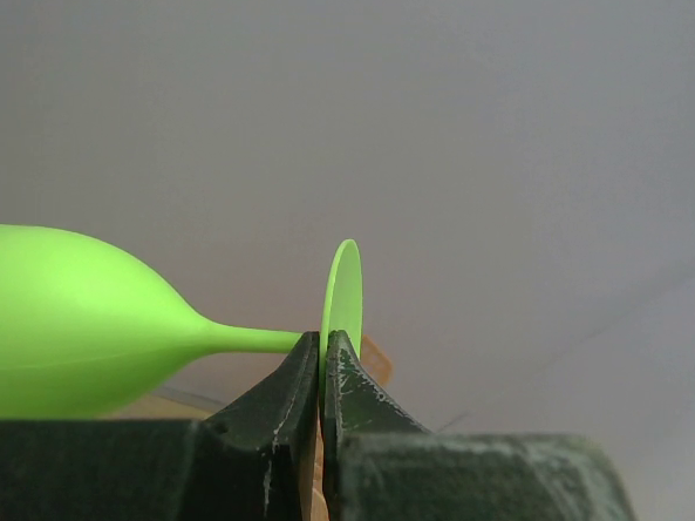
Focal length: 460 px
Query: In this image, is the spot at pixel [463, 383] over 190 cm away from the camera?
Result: no
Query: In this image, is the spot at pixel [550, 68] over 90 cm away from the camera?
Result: no
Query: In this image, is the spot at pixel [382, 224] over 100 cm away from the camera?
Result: no
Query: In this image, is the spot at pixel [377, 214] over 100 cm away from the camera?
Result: no
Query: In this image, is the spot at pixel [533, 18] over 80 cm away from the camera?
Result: no
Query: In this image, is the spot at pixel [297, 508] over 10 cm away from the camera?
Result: no
